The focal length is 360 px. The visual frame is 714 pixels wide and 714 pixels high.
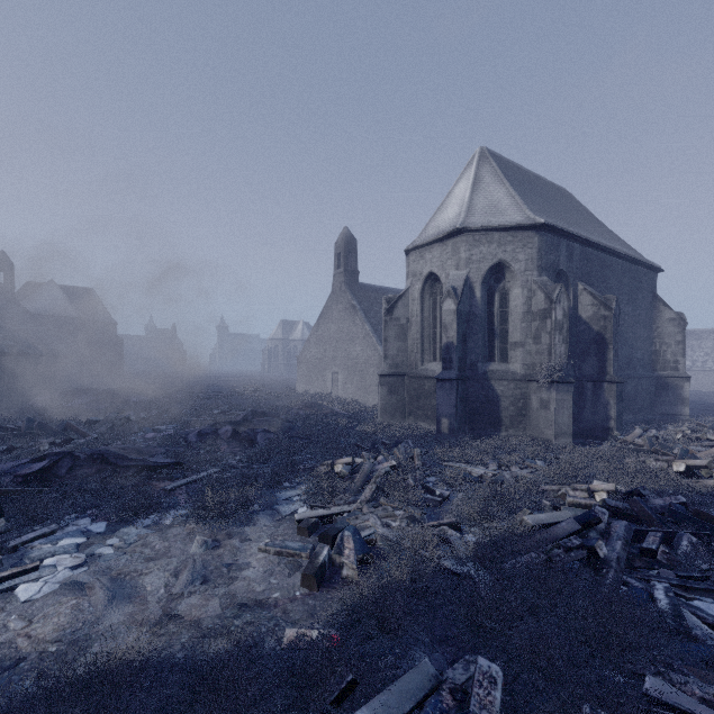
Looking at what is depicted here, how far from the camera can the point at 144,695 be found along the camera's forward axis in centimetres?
254

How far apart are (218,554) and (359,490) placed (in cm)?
283

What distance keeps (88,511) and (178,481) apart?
1.54 meters

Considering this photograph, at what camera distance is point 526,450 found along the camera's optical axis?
33.6 ft

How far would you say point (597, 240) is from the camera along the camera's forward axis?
15.1 m

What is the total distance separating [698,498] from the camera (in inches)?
270

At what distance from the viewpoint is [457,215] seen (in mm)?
13754

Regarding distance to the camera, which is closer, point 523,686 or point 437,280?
point 523,686

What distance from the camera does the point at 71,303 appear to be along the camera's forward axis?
4584 centimetres

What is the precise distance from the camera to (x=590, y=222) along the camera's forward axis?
56.7ft

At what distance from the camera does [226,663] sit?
275cm

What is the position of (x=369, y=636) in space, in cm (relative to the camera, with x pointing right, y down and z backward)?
(11, 251, -322)

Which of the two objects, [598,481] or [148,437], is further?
[148,437]

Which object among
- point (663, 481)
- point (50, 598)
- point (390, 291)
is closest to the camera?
point (50, 598)

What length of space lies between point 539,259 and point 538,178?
7.38 m

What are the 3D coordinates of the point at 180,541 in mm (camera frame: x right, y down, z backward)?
(-2614, 2731, -5340)

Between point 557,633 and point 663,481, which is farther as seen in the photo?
point 663,481

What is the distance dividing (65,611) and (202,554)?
60.0 inches

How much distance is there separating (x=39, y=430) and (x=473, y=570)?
41.9 ft

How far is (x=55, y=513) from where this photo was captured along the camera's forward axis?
574cm

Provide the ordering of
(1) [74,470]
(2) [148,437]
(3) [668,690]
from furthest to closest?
(2) [148,437]
(1) [74,470]
(3) [668,690]

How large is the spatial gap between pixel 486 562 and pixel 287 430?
8.81 metres

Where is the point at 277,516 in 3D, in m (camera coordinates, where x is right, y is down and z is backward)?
(-1.40, 2.82, -6.36)
